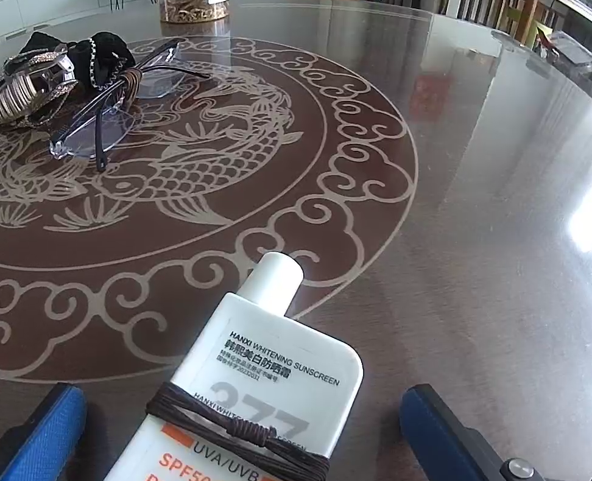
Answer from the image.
1. Which one's further back, the surface at (115, 87) or the surface at (119, 248)?
Of the two, the surface at (115, 87) and the surface at (119, 248), the farther is the surface at (115, 87).
2. Which one's further back, the surface at (469, 173) or the surface at (399, 207)?
Of the two, the surface at (469, 173) and the surface at (399, 207), the farther is the surface at (469, 173).
3. Which one's further back, the surface at (183, 211) or the surface at (333, 131)?
Of the two, the surface at (183, 211) and the surface at (333, 131), the farther is the surface at (333, 131).
4. Straight-line distance, the surface at (115, 87) to the surface at (399, 207)? [cm]
Measured in 3D, the distance from the surface at (115, 87) to the surface at (399, 207) is 17.3 centimetres.
